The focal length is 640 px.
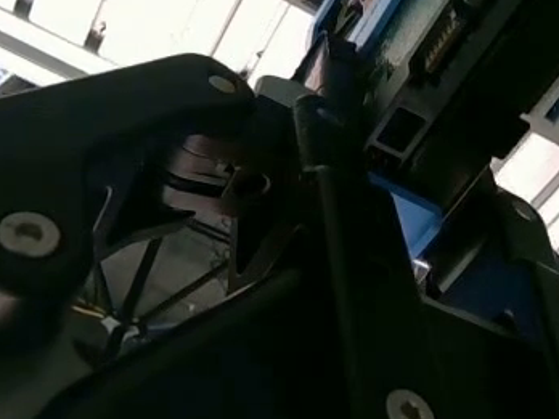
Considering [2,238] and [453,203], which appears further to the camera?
[453,203]

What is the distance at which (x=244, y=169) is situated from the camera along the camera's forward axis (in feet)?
0.365

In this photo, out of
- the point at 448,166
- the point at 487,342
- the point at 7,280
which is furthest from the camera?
the point at 448,166

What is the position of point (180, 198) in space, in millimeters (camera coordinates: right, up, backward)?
(-16, 2, -108)

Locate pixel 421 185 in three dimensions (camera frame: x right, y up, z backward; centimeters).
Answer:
(2.7, 0.5, -11.9)

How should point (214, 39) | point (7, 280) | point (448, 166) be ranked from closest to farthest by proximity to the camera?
1. point (7, 280)
2. point (448, 166)
3. point (214, 39)

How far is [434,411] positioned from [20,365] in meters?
0.043

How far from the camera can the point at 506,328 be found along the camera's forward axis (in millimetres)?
97

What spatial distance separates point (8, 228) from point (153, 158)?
0.118 feet

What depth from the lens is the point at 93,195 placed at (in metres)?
0.092

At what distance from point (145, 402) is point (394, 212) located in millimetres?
47

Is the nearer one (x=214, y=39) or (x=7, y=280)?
(x=7, y=280)

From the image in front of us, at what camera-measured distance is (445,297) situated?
0.123m

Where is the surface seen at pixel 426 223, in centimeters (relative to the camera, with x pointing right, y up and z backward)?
(2.8, -0.3, -12.2)

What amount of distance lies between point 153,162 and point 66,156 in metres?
0.023

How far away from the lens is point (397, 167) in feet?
0.384

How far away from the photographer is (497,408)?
0.080 m

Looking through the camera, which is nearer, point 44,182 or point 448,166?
point 44,182

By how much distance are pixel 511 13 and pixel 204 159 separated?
56 mm

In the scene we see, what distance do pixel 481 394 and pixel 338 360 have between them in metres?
0.023

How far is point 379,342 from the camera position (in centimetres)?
7.3

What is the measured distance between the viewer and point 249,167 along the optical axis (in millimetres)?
111

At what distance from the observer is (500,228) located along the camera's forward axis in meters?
0.114
